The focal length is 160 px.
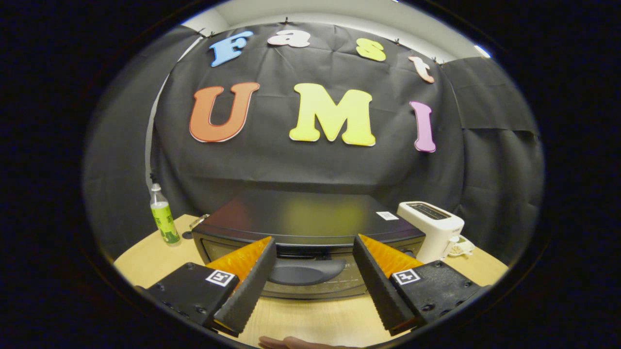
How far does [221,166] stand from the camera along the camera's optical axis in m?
0.51

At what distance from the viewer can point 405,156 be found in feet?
1.97

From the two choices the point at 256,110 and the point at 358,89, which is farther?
the point at 358,89

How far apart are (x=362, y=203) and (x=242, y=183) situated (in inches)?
16.46

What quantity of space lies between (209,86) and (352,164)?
0.76 meters

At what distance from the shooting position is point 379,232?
183 mm

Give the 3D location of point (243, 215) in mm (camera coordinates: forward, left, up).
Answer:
(211, 104, -58)

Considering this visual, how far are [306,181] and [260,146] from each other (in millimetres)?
215

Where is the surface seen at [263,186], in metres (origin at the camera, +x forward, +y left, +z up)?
(0.532, 0.176, -0.021)

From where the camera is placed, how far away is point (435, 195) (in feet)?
2.17

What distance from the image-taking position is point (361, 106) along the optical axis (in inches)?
23.00

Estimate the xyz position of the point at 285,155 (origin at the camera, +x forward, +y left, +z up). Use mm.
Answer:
(542, 101, 101)

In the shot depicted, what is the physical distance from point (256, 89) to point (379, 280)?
72.5 cm

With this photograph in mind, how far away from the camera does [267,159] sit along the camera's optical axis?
533mm

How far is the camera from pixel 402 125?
59.7 cm

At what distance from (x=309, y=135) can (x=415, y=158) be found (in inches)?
19.05

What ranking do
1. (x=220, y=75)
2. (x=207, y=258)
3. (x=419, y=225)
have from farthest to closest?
(x=220, y=75) → (x=419, y=225) → (x=207, y=258)

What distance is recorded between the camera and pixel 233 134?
1.675 ft

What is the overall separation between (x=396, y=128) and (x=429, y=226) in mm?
517

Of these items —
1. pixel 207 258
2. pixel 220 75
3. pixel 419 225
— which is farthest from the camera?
pixel 220 75

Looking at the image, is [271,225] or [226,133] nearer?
[271,225]

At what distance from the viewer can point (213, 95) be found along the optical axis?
0.48m
